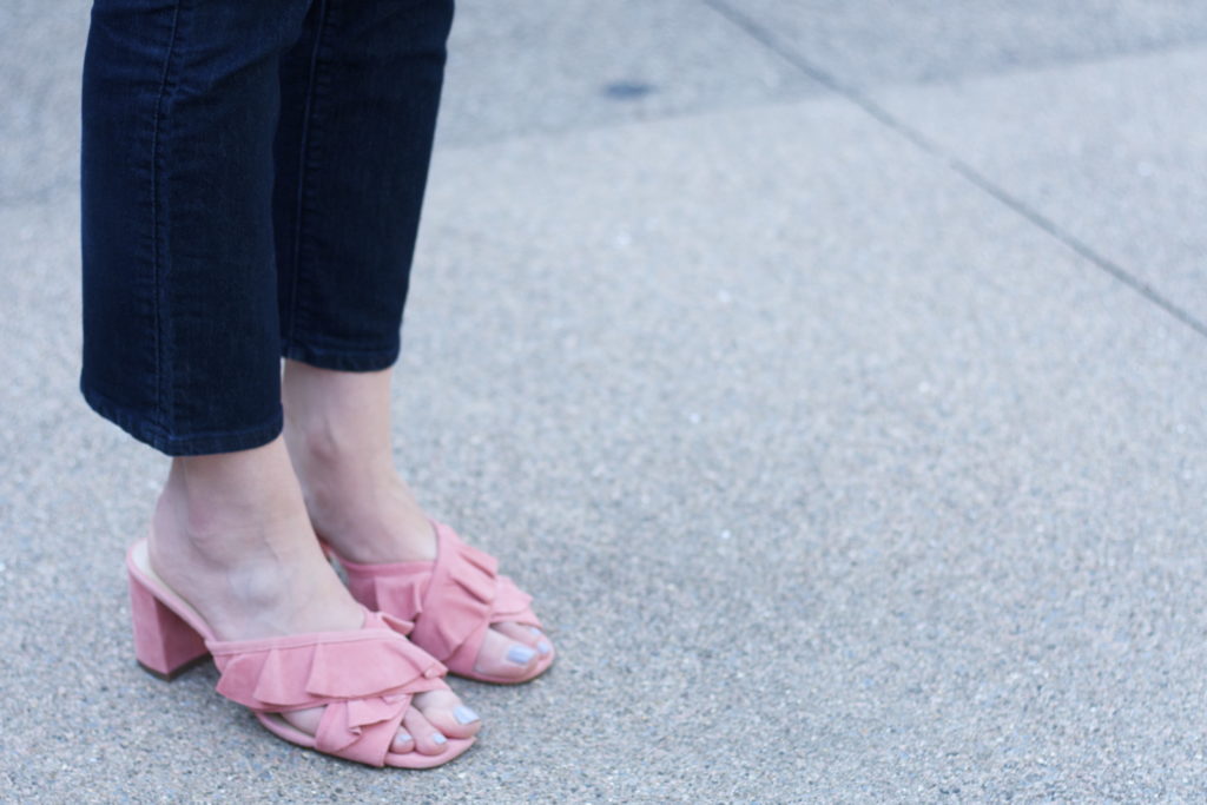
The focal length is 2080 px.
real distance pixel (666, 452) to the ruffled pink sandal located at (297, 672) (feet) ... 1.5
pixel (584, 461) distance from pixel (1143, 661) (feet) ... 1.5
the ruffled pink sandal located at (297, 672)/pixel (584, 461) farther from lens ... pixel (584, 461)
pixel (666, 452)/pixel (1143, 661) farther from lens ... pixel (666, 452)
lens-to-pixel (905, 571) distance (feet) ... 4.9
